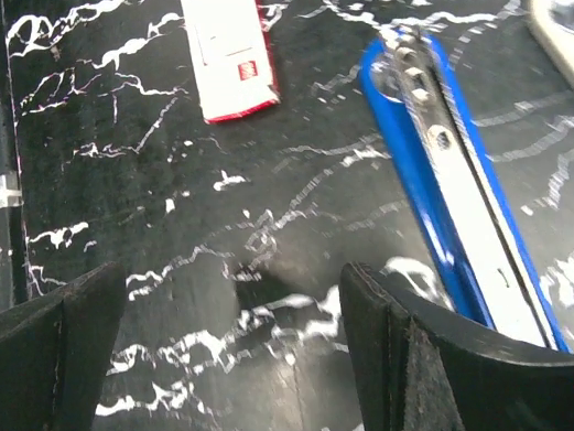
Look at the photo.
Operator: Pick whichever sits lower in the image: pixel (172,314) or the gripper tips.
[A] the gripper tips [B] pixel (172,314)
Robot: [B] pixel (172,314)
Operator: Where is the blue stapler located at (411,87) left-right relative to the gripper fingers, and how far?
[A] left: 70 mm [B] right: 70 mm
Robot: [B] right: 70 mm
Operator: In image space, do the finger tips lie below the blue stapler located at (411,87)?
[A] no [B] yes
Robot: [B] yes
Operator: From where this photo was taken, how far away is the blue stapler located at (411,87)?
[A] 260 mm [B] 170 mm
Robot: [B] 170 mm
